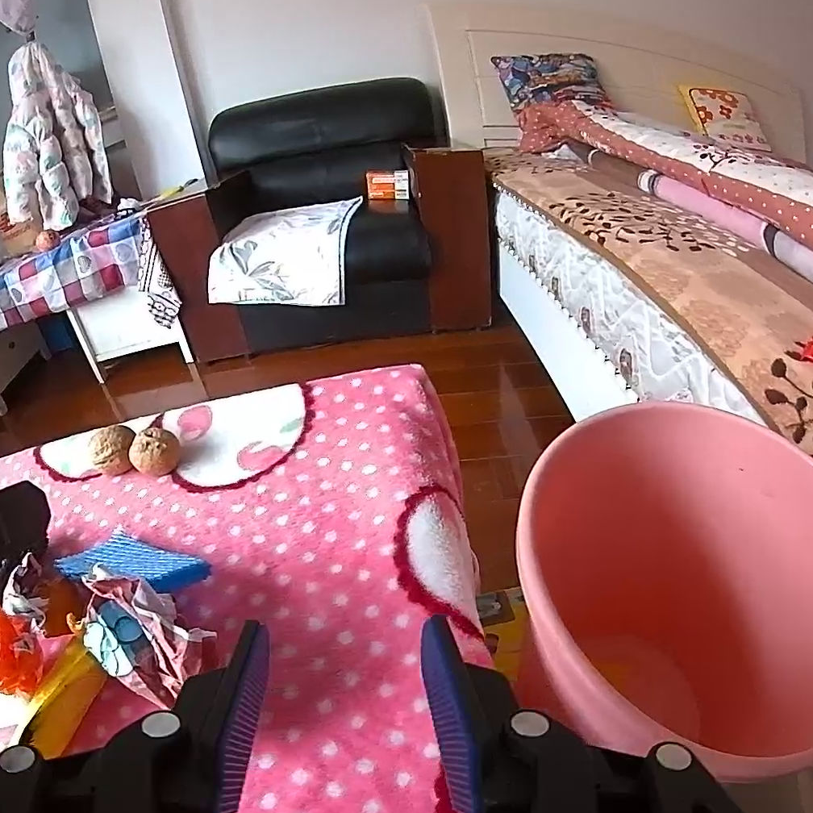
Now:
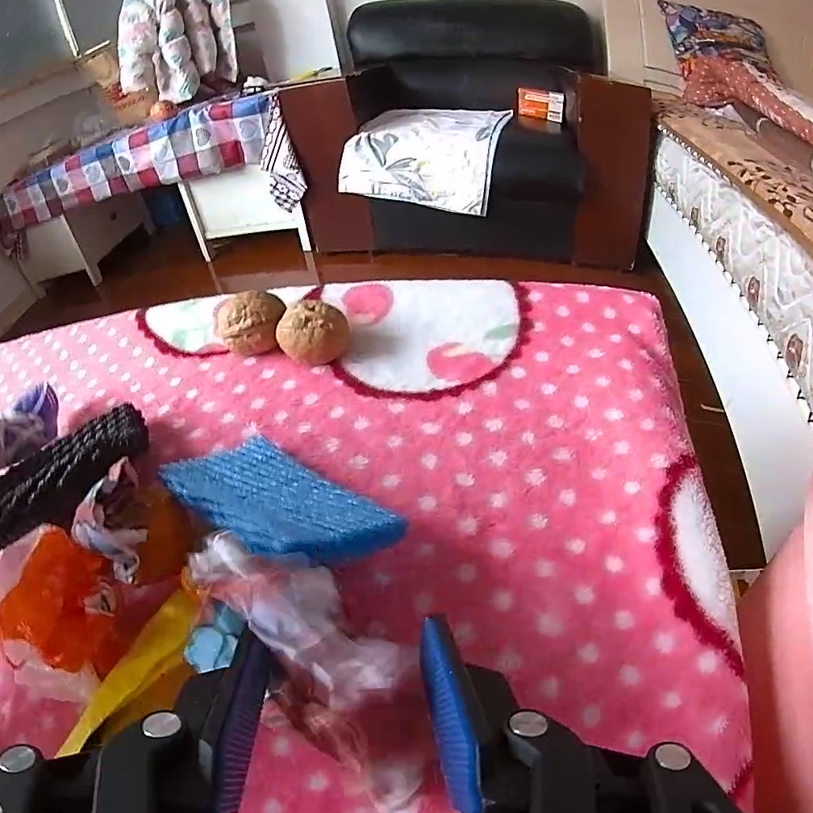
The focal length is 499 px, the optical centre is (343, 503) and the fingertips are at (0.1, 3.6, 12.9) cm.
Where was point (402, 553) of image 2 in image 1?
[215, 594]
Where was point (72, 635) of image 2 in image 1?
[8, 669]
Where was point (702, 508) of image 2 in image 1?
[434, 521]
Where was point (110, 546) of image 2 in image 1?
[26, 608]
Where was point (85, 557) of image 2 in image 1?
[13, 620]
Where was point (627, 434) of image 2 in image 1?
[377, 481]
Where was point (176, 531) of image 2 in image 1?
[69, 600]
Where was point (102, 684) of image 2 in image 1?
[31, 703]
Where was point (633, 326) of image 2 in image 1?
[397, 395]
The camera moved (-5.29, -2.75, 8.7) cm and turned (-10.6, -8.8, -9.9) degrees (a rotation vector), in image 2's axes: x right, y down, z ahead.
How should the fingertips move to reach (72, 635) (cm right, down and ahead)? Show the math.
In image 1: (8, 669)
Lens distortion: too large to triangulate
Depth ≈ 14.0 cm
Right of the camera ≈ -8.8 cm
Down from the camera ≈ 4.3 cm
From the fingertips = (right, down, depth) - fingertips = (-8.8, 4.3, 14.0) - (0.1, 3.6, 12.9) = (-8.9, 0.7, 1.1) cm
Between the fingers? no
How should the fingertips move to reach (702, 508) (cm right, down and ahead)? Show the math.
In image 1: (434, 521)
Lens distortion: too large to triangulate
Depth ≈ 15.8 cm
Right of the camera ≈ 14.0 cm
Down from the camera ≈ 0.2 cm
From the fingertips = (right, down, depth) - fingertips = (14.0, 0.2, 15.8) - (0.1, 3.6, 12.9) = (13.9, -3.4, 2.9) cm
Between the fingers? no
